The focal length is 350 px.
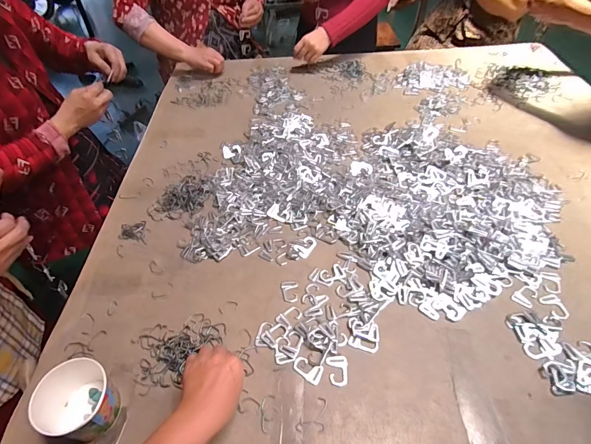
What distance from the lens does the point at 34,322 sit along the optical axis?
586 mm

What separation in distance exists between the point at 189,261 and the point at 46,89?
0.616 m

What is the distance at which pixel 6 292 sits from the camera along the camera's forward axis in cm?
52.4

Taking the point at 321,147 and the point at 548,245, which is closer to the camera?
the point at 548,245

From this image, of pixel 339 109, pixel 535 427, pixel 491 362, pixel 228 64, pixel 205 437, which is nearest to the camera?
pixel 205 437

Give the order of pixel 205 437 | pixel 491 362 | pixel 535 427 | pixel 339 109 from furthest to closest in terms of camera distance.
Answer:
1. pixel 339 109
2. pixel 491 362
3. pixel 535 427
4. pixel 205 437

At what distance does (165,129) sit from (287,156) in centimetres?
38.6

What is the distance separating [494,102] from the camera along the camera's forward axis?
1.015 m

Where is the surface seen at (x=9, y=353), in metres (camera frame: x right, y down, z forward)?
(-0.463, 0.213, 0.503)

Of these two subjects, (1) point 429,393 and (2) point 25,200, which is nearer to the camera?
(1) point 429,393

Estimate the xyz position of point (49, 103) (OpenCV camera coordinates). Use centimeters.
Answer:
(-61.5, -29.5, 82.2)

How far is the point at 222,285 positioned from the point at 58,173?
1.905ft

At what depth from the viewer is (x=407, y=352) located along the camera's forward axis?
20.60 inches

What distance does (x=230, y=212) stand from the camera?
0.717m

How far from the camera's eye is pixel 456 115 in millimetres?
975

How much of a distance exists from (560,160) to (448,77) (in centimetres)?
41.4

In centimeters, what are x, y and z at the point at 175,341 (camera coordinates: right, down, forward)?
(-19.1, 18.9, 51.9)

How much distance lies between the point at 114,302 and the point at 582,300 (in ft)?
2.533

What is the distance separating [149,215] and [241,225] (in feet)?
0.692

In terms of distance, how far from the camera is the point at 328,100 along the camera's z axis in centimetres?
105.1

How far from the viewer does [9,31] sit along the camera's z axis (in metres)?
0.764

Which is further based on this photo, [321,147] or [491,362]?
[321,147]

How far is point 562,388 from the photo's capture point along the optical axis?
0.491 meters
